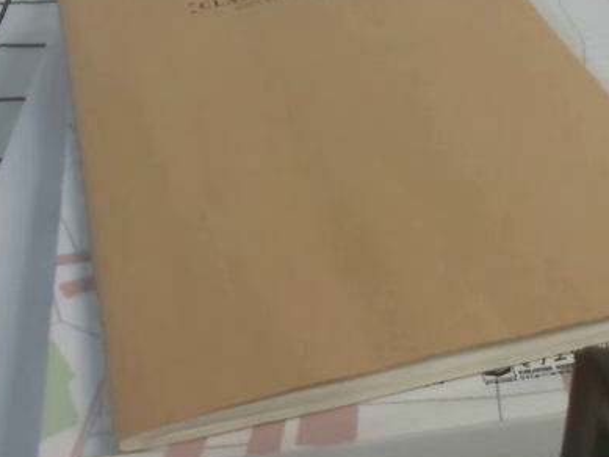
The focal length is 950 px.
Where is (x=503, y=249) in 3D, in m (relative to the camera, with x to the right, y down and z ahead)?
(0.051, 0.005, 0.243)

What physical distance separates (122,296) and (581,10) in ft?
0.663

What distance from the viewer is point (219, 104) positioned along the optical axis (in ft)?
0.990

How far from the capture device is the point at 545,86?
0.291 metres

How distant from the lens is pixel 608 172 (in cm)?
26.1

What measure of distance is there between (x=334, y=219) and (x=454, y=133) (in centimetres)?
4.9

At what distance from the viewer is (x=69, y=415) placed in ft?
0.758

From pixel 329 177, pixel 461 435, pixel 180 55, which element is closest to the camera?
pixel 461 435

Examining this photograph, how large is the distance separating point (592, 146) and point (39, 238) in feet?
0.555

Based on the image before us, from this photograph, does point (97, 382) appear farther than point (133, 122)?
No

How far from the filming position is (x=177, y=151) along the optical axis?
0.942 feet

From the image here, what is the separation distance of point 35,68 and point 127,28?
0.311 feet

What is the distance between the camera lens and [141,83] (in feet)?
1.032

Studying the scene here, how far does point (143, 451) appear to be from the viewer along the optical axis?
0.721ft

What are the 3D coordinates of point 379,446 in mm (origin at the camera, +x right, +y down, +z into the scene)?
(17, 50, 220)

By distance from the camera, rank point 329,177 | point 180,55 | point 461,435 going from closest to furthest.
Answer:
point 461,435, point 329,177, point 180,55

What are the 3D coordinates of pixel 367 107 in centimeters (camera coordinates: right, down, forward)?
(1.9, -3.7, 29.2)

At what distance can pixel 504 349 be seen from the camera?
225 mm

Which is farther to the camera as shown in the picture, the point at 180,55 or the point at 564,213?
the point at 180,55

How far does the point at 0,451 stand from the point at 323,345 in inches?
3.49

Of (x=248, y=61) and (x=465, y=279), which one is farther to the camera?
(x=248, y=61)

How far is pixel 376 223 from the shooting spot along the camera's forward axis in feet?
0.837
